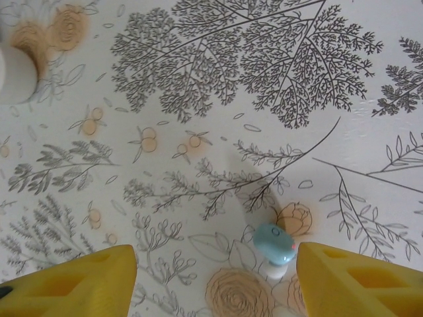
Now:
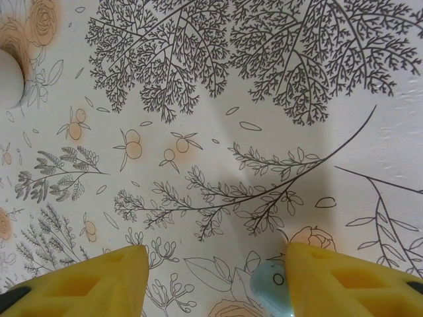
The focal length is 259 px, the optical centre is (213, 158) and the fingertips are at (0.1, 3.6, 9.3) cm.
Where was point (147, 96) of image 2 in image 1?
[166, 100]
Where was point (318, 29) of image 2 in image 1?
[304, 64]
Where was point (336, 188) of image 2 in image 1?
[313, 173]
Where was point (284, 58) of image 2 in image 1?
[280, 81]
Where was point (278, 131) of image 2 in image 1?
[273, 132]
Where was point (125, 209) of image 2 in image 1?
[135, 196]
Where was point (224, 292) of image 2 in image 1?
[223, 262]
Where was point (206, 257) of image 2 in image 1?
[209, 233]
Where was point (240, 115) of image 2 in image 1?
[245, 119]
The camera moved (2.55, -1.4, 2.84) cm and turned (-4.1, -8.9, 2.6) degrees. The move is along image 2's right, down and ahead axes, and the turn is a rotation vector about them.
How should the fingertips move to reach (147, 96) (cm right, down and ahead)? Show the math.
Match in image 1: (166, 100)
Lens distortion: small
Without the rotation = (166, 100) rotated by (4.1, 8.9, -2.6) degrees = (203, 83)
Shift in x = 203 - 147 = 56 px
Pixels from centre = 203 - 213 = -10 px
Depth = (focal length * move right - pixels from centre * move ahead) / shift = (259 * 2.55 - (-10) * 2.84) / 56 = (660.45 - (-28.4)) / 56 = 688.85 / 56 = 12.3 cm
Right of the camera = (x - centre x) * depth / focal length = (147 - 213) * 12.3 / 259 = -3.1 cm
Down from the camera = (y - centre y) * depth / focal length = (96 - 158) * 12.3 / 259 = -2.9 cm
Offset = (right, down, depth) - fingertips = (-3.1, -2.9, 12.3) - (0.1, 3.6, 9.3) = (-3.2, -6.5, 3.0) cm
Between the fingers? no
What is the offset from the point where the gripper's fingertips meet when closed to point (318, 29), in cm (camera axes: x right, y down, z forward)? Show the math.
Match in image 1: (304, 64)
Lens distortion: small
Without the rotation = (304, 64) rotated by (4.1, 8.9, -2.6) degrees = (351, 29)
Shift in x = 351 - 318 = 33 px
Pixels from centre = 351 - 213 = 138 px
Depth = (focal length * move right - pixels from centre * move ahead) / shift = (259 * 2.55 - 138 * 2.84) / 33 = (660.45 - 391.92) / 33 = 268.53 / 33 = 8.1 cm
Right of the camera = (x - centre x) * depth / focal length = (318 - 213) * 8.1 / 259 = 3.3 cm
Down from the camera = (y - centre y) * depth / focal length = (29 - 158) * 8.1 / 259 = -4.0 cm
Offset = (right, down, depth) - fingertips = (3.3, -4.0, 8.1) - (0.1, 3.6, 9.3) = (3.2, -7.6, -1.2) cm
Between the fingers? no
